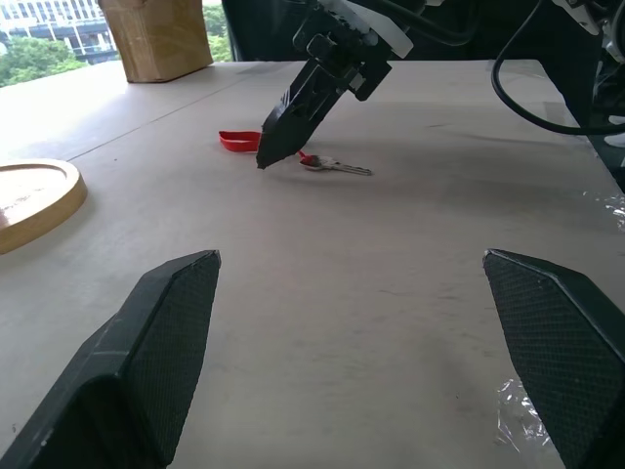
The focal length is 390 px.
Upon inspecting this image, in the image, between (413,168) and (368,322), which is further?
(413,168)

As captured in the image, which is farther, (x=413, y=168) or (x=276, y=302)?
(x=413, y=168)

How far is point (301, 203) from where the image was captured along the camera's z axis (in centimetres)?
24.3

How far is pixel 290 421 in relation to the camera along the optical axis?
0.408 feet

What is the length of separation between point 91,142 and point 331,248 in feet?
1.000

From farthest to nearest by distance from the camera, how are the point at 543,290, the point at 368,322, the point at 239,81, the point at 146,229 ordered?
the point at 239,81 → the point at 146,229 → the point at 368,322 → the point at 543,290

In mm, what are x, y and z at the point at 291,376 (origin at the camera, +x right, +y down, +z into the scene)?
(-7, 51, 139)

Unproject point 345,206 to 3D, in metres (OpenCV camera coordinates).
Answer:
(0.020, -0.018, 0.237)

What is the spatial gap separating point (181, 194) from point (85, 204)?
0.067 meters

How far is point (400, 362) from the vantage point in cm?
14.1

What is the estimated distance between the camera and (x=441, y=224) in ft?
0.702

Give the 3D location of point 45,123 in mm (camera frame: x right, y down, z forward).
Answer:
(-311, -131, 444)

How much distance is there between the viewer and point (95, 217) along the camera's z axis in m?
0.249

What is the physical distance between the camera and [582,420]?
65mm

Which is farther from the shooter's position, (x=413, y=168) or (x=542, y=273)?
(x=413, y=168)

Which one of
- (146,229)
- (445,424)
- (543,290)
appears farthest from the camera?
(146,229)

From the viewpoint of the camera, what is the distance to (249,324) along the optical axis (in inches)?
6.35

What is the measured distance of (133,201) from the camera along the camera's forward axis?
26.4cm

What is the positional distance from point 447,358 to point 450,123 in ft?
0.878

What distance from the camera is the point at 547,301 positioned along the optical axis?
0.076 meters

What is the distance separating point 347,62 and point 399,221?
108mm

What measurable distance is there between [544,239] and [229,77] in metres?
0.567

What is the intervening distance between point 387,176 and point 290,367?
165 mm
